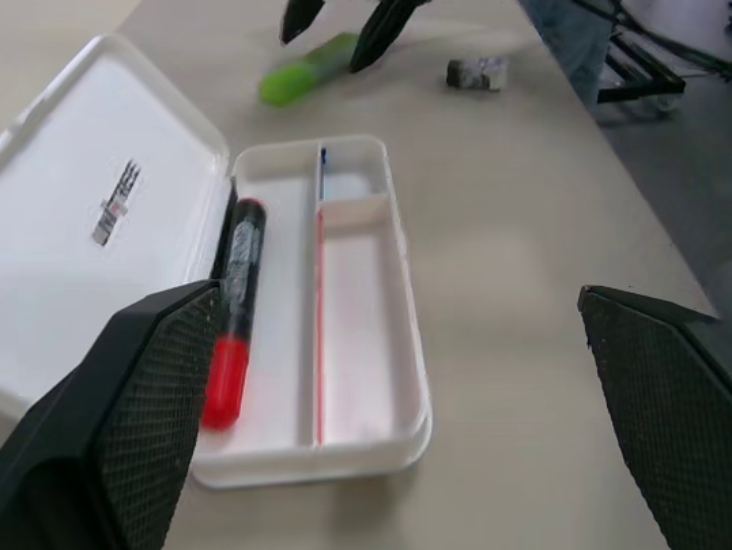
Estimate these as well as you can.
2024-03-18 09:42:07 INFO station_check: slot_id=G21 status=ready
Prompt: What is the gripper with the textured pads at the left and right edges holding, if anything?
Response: Nothing

Prompt: What depth would a depth sensor at the camera report for the spot at pixel (350, 267)? Report lengths in m.
Response: Approximately 0.238 m.

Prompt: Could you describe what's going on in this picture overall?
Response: A white plastic case with divided compartments sits on a pale tabletop, with a black and red marker inside it. A bright green marker and a small black and silvery object lie farther back on the table. Dark gripper parts show at the left and right edges, and two more black tips are near the green marker at the top.

Prompt: In this picture, how far from the camera is the spot at pixel (466, 319)? Report lengths in m.
Response: Approximately 0.213 m.

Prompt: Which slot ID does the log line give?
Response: The slot ID in the log line is G21.

Prompt: Kindly provide the distance between the red marker at (230, 315) and the spot at pixel (532, 267). Report lengths in m.
Response: approx 0.127 m

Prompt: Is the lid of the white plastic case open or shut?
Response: The lid is open.

